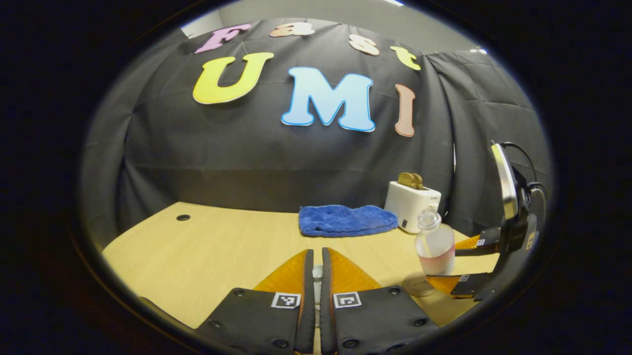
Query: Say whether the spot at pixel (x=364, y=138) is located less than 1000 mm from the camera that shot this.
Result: Yes
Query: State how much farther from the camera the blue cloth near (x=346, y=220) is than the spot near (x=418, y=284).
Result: 308 mm
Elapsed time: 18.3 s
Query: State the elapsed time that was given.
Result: The elapsed time given is 18.3 s.
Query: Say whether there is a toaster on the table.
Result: Yes, there is a toaster on the table.
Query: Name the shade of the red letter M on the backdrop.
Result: The M is blue, not red.
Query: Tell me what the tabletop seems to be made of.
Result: The tabletop seems to be made of light wood or a wood-look laminate.
